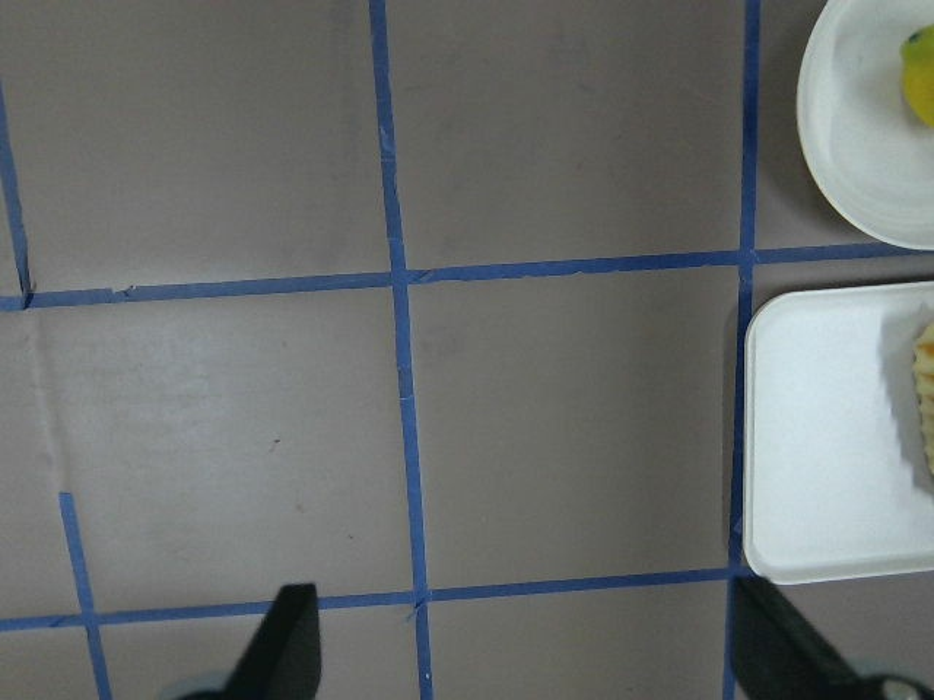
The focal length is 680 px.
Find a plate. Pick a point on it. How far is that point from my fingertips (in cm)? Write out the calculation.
Where the fingertips would meet: pixel (519, 594), depth: about 16.0 cm
Plate: pixel (838, 496), depth: about 50.4 cm
Ahead = object depth - fingertip depth = 50.4 - 16.0 = 34.4 cm
Right of the fingertips: about 26.2 cm
Down from the fingertips: about 5.2 cm
Straight-line distance = sqrt(ahead^2 + right^2 + down^2) = sqrt(34.4^2 + 26.2^2 + 5.2^2) = 43.6 cm
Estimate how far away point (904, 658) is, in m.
0.54
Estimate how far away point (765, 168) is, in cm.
45.4
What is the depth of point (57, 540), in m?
0.49
